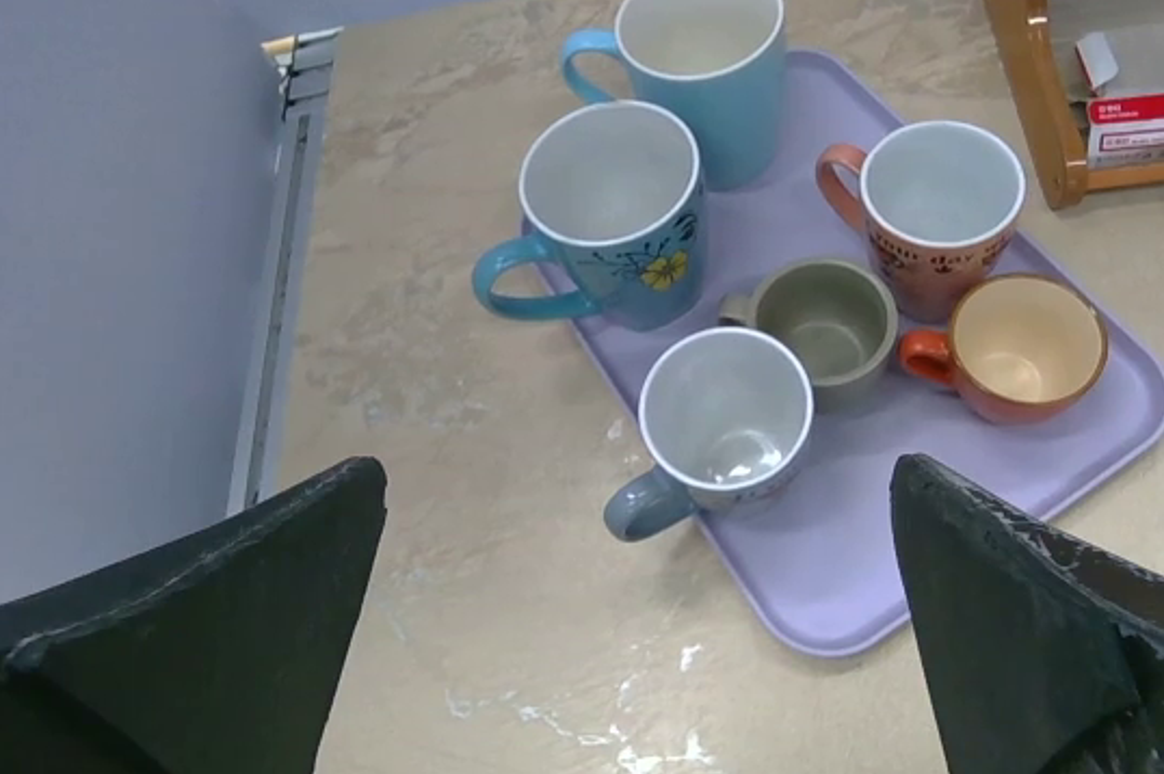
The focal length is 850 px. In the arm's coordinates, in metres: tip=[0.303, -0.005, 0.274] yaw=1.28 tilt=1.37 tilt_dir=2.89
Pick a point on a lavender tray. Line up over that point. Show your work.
Lavender tray: pixel (812, 563)
Spot straight below the gripper: (759, 684)
Gap right in the picture ≈ 0.027 m
Gap up in the picture ≈ 0.051 m
Picture right, in the arm's axes = (cos(yaw), sin(yaw)) = (cos(1.28), sin(1.28)) = (0.287, 0.958)
Picture up, in the arm's axes = (-sin(yaw), cos(yaw)) = (-0.958, 0.287)
Move = gap right × picture right + gap up × picture up = 0.027 × (0.287, 0.958) + 0.051 × (-0.958, 0.287) = (-0.041, 0.041) m
Target = tip + move = (0.303, -0.005) + (-0.041, 0.041) = (0.262, 0.036) m
Length of the move = √((-0.041)² + 0.041²) = 0.058 m
Lined up to begin with (within 0.02 m)? 0.058 ≥ 0.02, so no
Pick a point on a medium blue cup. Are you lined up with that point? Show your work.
Medium blue cup: pixel (611, 187)
Spot straight below the gripper: (759, 684)
Gap right in the picture ≈ -0.055 m
Gap up in the picture ≈ 0.221 m
Picture right, in the arm's axes = (cos(yaw), sin(yaw)) = (cos(1.28), sin(1.28)) = (0.287, 0.958)
Picture up, in the arm's axes = (-sin(yaw), cos(yaw)) = (-0.958, 0.287)
Move = gap right × picture right + gap up × picture up = -0.055 × (0.287, 0.958) + 0.221 × (-0.958, 0.287) = (-0.228, 0.011) m
Target = tip + move = (0.303, -0.005) + (-0.228, 0.011) = (0.075, 0.006) m
Length of the move = √((-0.228)² + 0.011²) = 0.228 m
Lined up (within 0.02 m)? 0.228 ≥ 0.02, so no
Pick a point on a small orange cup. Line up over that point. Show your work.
Small orange cup: pixel (1024, 347)
Spot straight below the gripper: (759, 684)
Gap right in the picture ≈ 0.134 m
Gap up in the picture ≈ 0.139 m
Picture right, in the arm's axes = (cos(yaw), sin(yaw)) = (cos(1.28), sin(1.28)) = (0.287, 0.958)
Picture up, in the arm's axes = (-sin(yaw), cos(yaw)) = (-0.958, 0.287)
Move = gap right × picture right + gap up × picture up = 0.134 × (0.287, 0.958) + 0.139 × (-0.958, 0.287) = (-0.095, 0.168) m
Target = tip + move = (0.303, -0.005) + (-0.095, 0.168) = (0.208, 0.163) m
Length of the move = √((-0.095)² + 0.168²) = 0.193 m
Lined up to begin with (within 0.02 m)? 0.193 ≥ 0.02, so no
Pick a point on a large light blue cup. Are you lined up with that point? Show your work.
Large light blue cup: pixel (697, 35)
Spot straight below the gripper: (759, 684)
Gap right in the picture ≈ -0.009 m
Gap up in the picture ≈ 0.321 m
Picture right, in the arm's axes = (cos(yaw), sin(yaw)) = (cos(1.28), sin(1.28)) = (0.287, 0.958)
Picture up, in the arm's axes = (-sin(yaw), cos(yaw)) = (-0.958, 0.287)
Move = gap right × picture right + gap up × picture up = -0.009 × (0.287, 0.958) + 0.321 × (-0.958, 0.287) = (-0.310, 0.084) m
Target = tip + move = (0.303, -0.005) + (-0.310, 0.084) = (-0.007, 0.079) m
Length of the move = √((-0.310)² + 0.084²) = 0.321 m
Lined up (within 0.02 m)? 0.321 ≥ 0.02, so no
